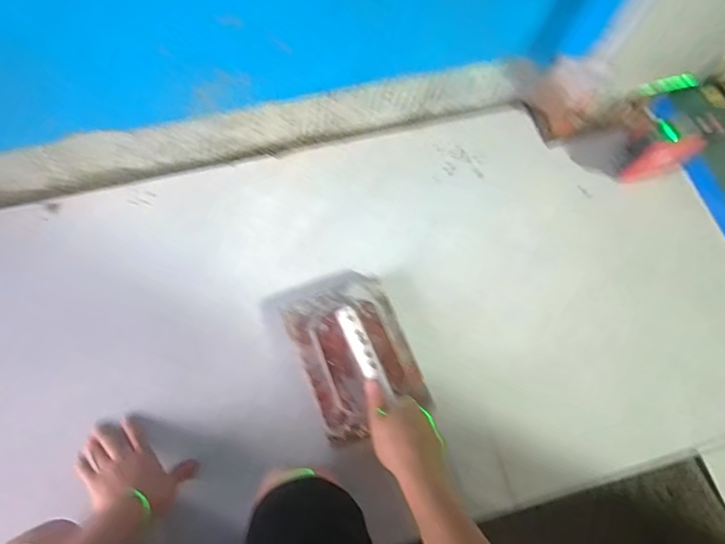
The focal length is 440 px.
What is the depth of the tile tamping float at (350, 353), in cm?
63.0
